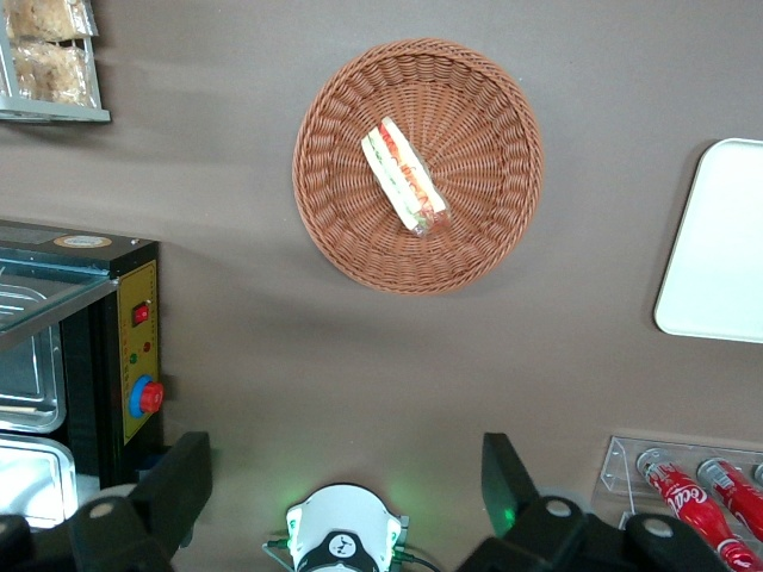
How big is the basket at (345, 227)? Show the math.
True size ≈ 29.2 cm
Edges: (417, 39), (417, 294)
Size in the image = 294 - 39 = 255 px
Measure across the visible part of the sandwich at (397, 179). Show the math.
True size ≈ 5.1 cm
Edges: (383, 188), (423, 165)
Size in the image = sqrt((423 - 383)^2 + (188 - 165)^2) = 46 px
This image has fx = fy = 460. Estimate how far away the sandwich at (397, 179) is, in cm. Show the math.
Distance from the camera = focal length * true size / size in the image = 460 * 5.1 / 46 = 51.0 cm
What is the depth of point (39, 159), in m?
0.595
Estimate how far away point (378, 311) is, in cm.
65.5
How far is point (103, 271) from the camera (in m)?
0.512
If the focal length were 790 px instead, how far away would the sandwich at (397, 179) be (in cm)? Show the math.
Distance from the camera = focal length * true size / size in the image = 790 * 5.1 / 46 = 87.6 cm
